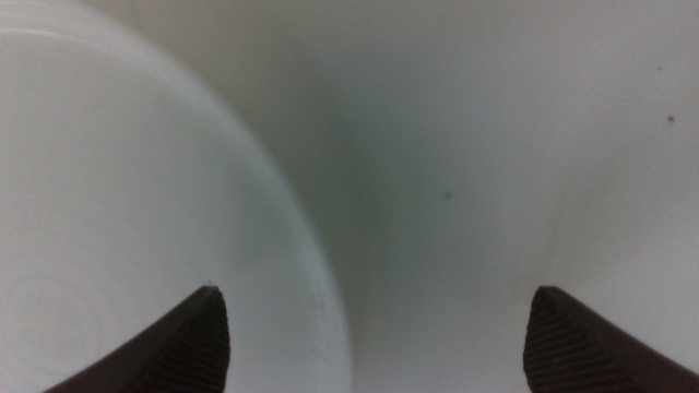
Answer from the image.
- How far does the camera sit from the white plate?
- 14 cm
